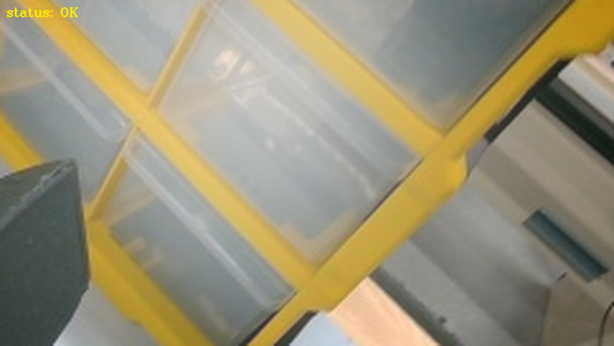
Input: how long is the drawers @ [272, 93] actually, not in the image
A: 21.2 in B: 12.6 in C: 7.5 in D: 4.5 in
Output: D
